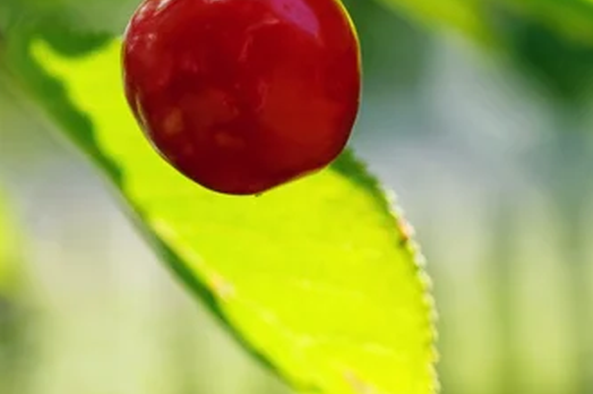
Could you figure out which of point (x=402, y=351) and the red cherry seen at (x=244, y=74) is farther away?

Comparing point (x=402, y=351) with the red cherry seen at (x=244, y=74), the object at greater depth is point (x=402, y=351).

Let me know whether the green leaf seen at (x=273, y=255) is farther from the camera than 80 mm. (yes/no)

yes

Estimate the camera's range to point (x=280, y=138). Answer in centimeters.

Looking through the camera, point (x=280, y=138) is about 16.3 cm away.

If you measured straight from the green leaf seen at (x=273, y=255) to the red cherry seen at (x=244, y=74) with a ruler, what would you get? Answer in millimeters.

From the green leaf seen at (x=273, y=255) to the red cherry seen at (x=244, y=74) it is 35 mm.

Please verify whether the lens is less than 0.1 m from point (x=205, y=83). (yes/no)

no

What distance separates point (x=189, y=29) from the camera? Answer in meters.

The range from the camera to point (x=189, y=29) is 0.165 m.

